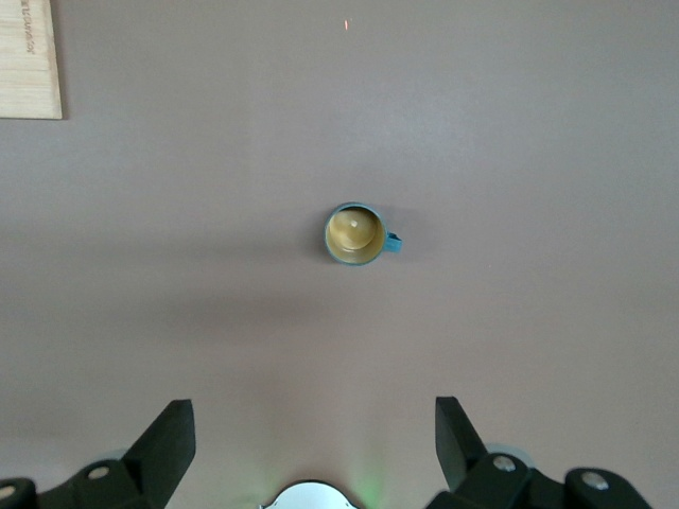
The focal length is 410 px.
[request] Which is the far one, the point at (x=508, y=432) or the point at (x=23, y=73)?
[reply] The point at (x=508, y=432).
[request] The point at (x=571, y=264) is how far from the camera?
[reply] 63.7 centimeters.
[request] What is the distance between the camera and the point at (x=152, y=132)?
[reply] 60.8 centimeters.
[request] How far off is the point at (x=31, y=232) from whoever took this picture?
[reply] 63.9 centimeters.
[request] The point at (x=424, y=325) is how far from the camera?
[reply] 66.0 centimeters.
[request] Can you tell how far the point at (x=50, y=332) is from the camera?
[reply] 67.1 centimeters.
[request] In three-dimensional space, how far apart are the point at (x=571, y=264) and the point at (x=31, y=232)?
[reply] 84.8 centimeters.
